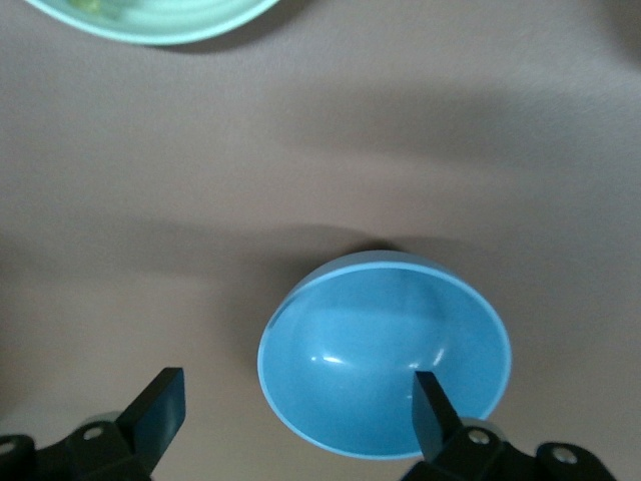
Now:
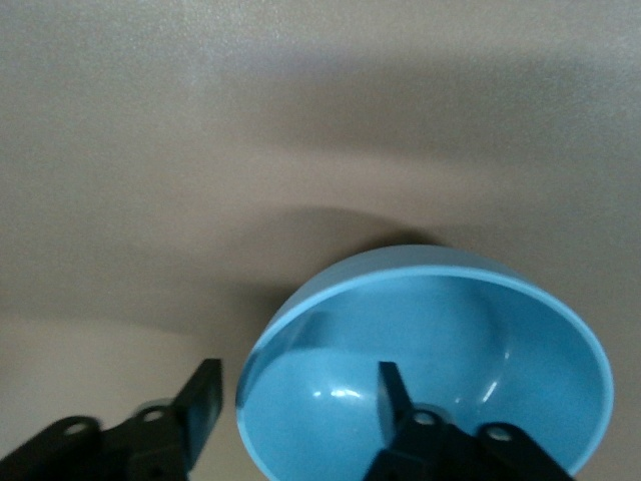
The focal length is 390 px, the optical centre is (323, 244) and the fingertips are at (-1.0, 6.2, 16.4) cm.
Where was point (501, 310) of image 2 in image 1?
[444, 298]
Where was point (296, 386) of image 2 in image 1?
[298, 351]
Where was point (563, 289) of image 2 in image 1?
[486, 286]
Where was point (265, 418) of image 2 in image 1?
[276, 374]
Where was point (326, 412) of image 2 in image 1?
[320, 373]
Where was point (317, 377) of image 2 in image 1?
[314, 345]
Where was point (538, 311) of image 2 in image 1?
[467, 301]
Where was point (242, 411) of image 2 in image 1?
[261, 365]
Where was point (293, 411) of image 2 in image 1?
[296, 371]
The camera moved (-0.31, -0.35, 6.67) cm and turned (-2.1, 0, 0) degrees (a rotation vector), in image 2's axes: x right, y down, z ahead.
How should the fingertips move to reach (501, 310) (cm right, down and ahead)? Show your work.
Same point in image 1: (444, 298)
Lens distortion: small
Without the rotation = (444, 298) rotated by (2.1, 0, 0) degrees = (443, 283)
Disparity in x = 443 - 501 = -58 px
Pixels from centre = 443 - 323 = 120 px
Depth = (focal length * move right - pixels from centre * move ahead) / disparity = (390 * (-0.31) - 120 * 6.67) / (-58) = (-120.9 - 800.4) / (-58) = -921.3 / (-58) = 15.9 cm
Right of the camera = (x - centre x) * depth / focal length = (501 - 323) * 15.9 / 390 = 7.3 cm
Down from the camera = (y - centre y) * depth / focal length = (310 - 244) * 15.9 / 390 = 2.7 cm
From the fingertips = (right, down, depth) - fingertips = (7.3, 2.7, 15.9) - (-1.0, 6.2, 16.4) = (8.3, -3.5, -0.5) cm
Between the fingers? no
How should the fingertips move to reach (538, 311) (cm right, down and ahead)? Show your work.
Same point in image 1: (467, 301)
Lens distortion: small
Without the rotation = (467, 301) rotated by (2.1, 0, 0) degrees = (466, 286)
Disparity in x = 466 - 538 = -72 px
Pixels from centre = 466 - 323 = 143 px
Depth = (focal length * move right - pixels from centre * move ahead) / disparity = (390 * (-0.31) - 143 * 6.67) / (-72) = (-120.9 - 953.81) / (-72) = -1074.71 / (-72) = 14.9 cm
Right of the camera = (x - centre x) * depth / focal length = (538 - 323) * 14.9 / 390 = 8.2 cm
Down from the camera = (y - centre y) * depth / focal length = (311 - 244) * 14.9 / 390 = 2.6 cm
From the fingertips = (right, down, depth) - fingertips = (8.2, 2.6, 14.9) - (-1.0, 6.2, 16.4) = (9.2, -3.6, -1.5) cm
Between the fingers? no
